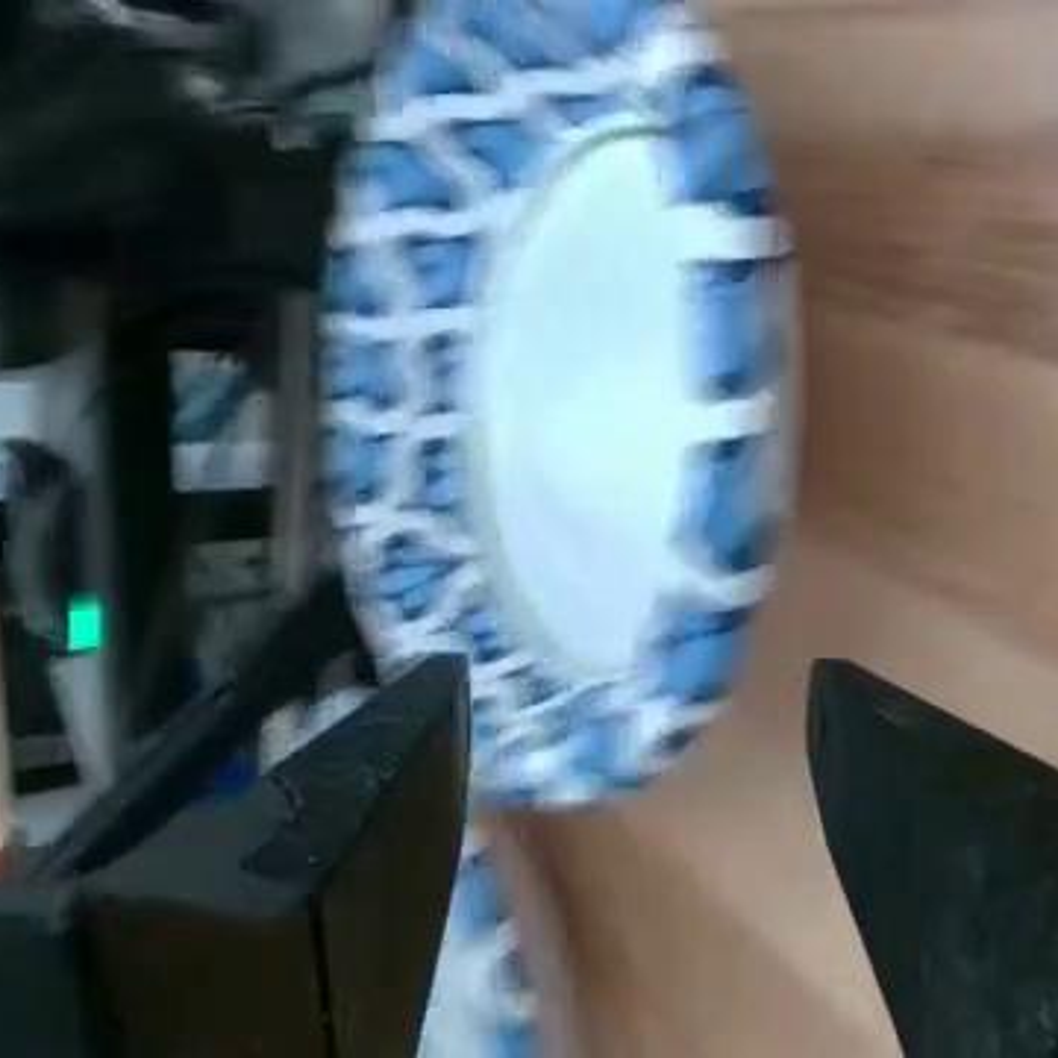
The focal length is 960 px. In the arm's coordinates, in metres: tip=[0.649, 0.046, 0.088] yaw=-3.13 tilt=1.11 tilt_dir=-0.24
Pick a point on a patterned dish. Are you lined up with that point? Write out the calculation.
Patterned dish: at (559, 318)
Going straight down, the gripper lands at: (997, 638)
Error right in the image ≈ -0.103 m
Error up in the image ≈ 0.051 m
Image right, in the arm's axes = (cos(yaw), sin(yaw)) = (cos(-3.13), sin(-3.13)) = (-1.000, -0.012)
Image up, in the arm's axes = (-sin(yaw), cos(yaw)) = (0.012, -1.000)
Move = error right * image right + error up * image up = -0.103 * (-1.000, -0.012) + 0.051 * (0.012, -1.000) = (0.104, -0.050) m
Goal = tip + move = (0.649, 0.046) + (0.104, -0.050) = (0.753, -0.004) m
Length of the move = sqrt(0.104^2 + (-0.050)^2) = 0.115 m
Lined up (within 0.02 m)? 0.115 >= 0.02, so no
